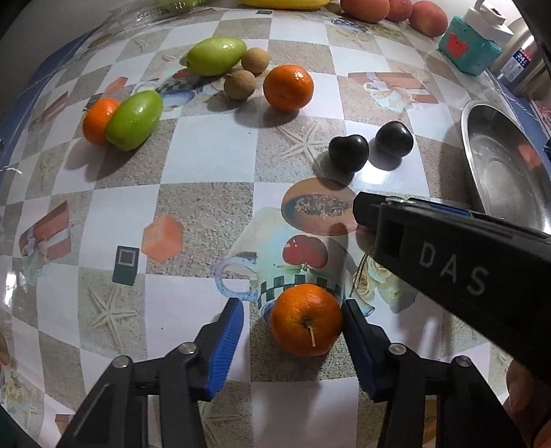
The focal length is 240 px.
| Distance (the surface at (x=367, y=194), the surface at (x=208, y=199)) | 3.9 in |
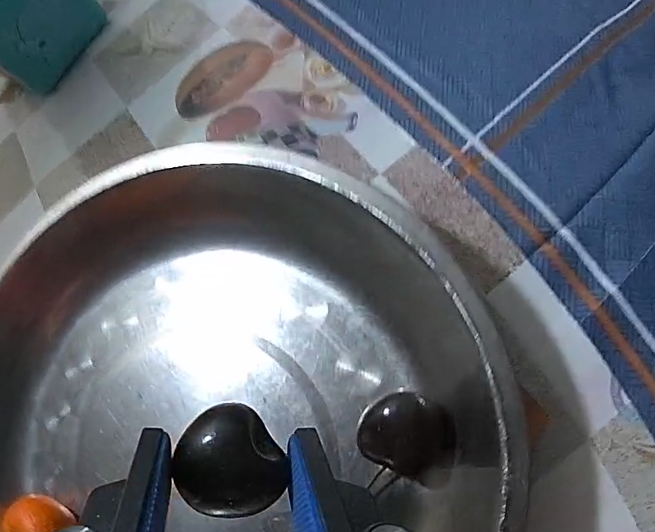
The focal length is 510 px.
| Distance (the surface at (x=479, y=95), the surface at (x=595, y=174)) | 2.3 in |
